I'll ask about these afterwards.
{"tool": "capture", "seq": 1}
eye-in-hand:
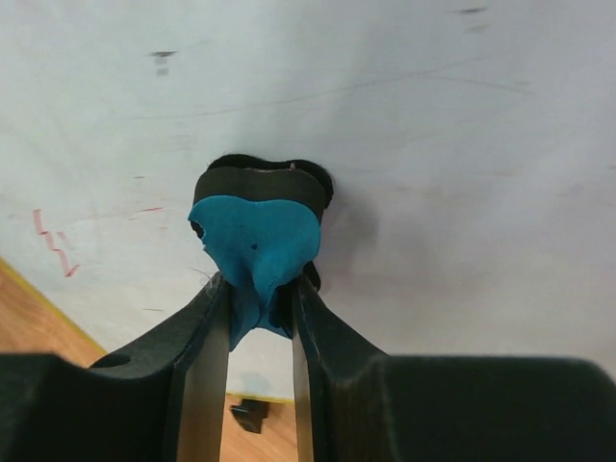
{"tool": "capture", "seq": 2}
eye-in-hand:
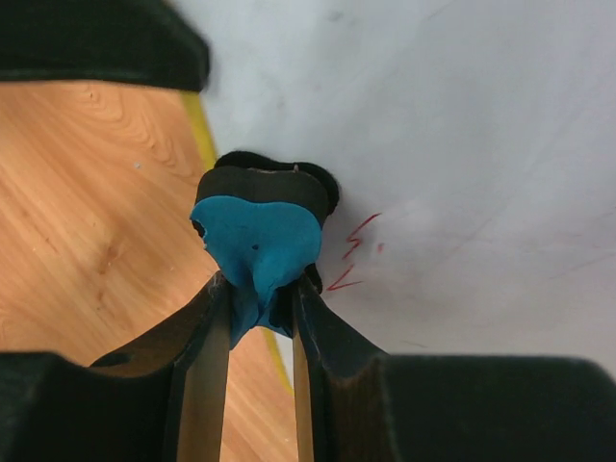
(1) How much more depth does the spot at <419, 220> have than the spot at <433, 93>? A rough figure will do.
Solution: 3 cm
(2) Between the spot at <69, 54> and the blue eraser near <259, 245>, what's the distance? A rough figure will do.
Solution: 7 cm
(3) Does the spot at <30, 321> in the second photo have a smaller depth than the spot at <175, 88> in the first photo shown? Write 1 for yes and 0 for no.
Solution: 0
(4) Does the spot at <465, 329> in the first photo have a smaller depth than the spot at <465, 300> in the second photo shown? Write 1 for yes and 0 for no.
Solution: 0
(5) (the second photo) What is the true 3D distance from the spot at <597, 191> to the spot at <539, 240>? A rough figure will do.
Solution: 2 cm
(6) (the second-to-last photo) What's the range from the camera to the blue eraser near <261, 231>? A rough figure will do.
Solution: 11 cm
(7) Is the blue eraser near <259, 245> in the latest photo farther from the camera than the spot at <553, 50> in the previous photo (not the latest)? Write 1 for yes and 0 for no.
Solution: 1
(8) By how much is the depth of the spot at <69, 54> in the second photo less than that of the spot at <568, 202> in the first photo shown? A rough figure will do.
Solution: 2 cm
